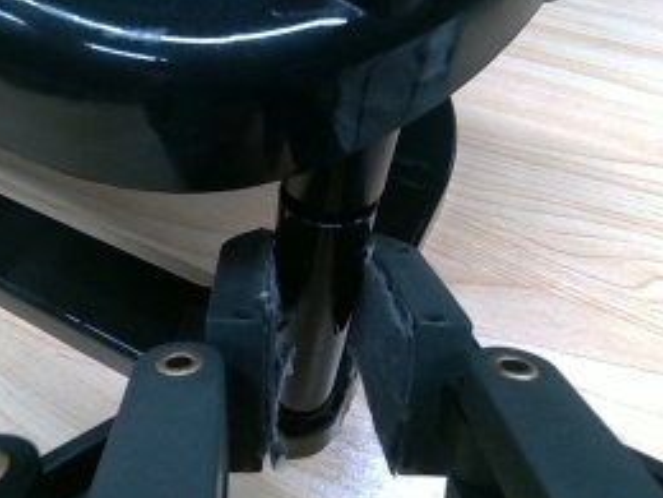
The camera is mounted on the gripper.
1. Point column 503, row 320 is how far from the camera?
It's about 17.2 centimeters away.
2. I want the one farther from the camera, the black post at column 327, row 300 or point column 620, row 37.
I think point column 620, row 37.
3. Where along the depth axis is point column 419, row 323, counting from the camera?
About 7.6 centimeters from the camera.
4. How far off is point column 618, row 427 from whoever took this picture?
About 15.2 centimeters.
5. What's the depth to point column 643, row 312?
It's 18.1 centimeters away.
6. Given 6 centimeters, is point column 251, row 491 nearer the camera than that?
nope
